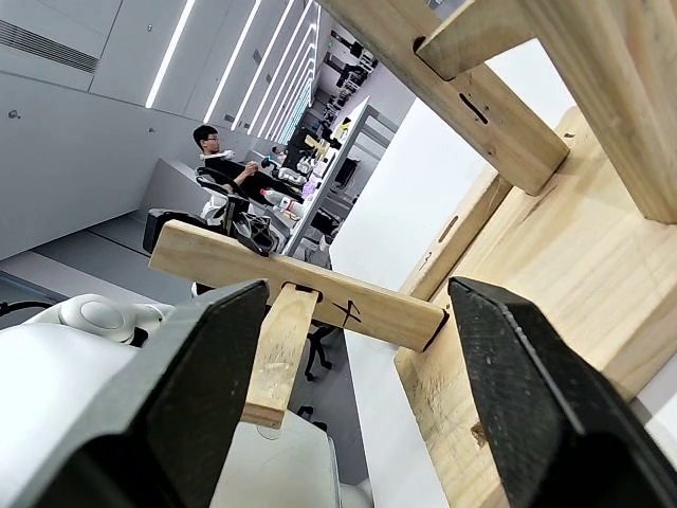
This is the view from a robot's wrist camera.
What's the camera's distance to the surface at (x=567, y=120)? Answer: Looks like 22.9 centimeters.
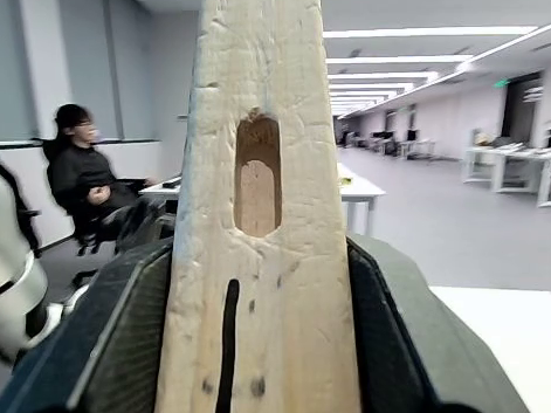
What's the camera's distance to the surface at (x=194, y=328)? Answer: Looks like 7.1 centimeters.
